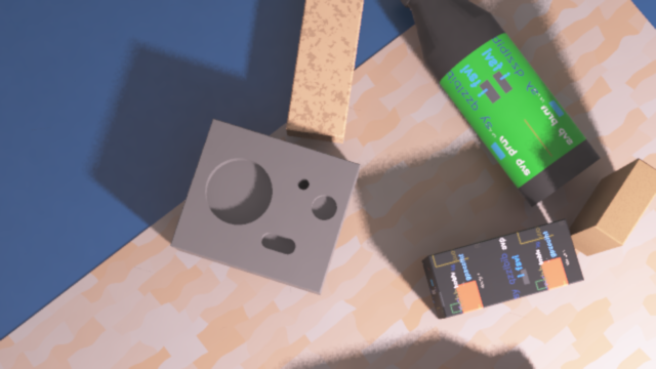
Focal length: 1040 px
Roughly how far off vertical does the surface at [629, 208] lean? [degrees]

90

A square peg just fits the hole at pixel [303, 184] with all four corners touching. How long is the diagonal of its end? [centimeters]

0.7

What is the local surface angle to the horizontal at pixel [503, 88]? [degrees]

6

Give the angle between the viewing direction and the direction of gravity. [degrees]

8

